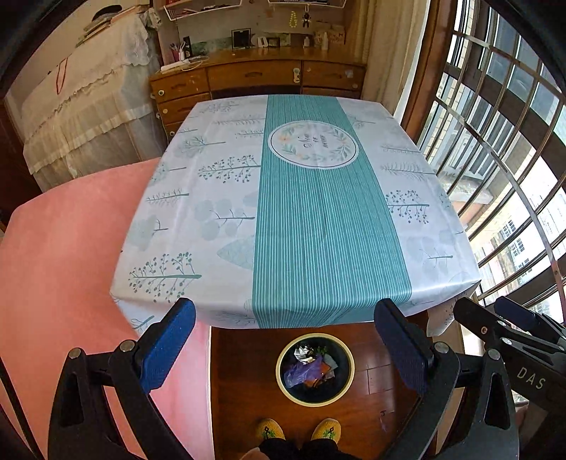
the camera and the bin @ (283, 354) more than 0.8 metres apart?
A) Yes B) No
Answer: B
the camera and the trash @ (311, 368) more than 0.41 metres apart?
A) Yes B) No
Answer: A
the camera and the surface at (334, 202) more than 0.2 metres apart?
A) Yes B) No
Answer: A
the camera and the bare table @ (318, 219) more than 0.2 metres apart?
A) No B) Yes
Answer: B
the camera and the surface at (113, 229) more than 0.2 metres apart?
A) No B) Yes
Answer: B
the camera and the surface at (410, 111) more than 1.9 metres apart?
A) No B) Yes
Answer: A
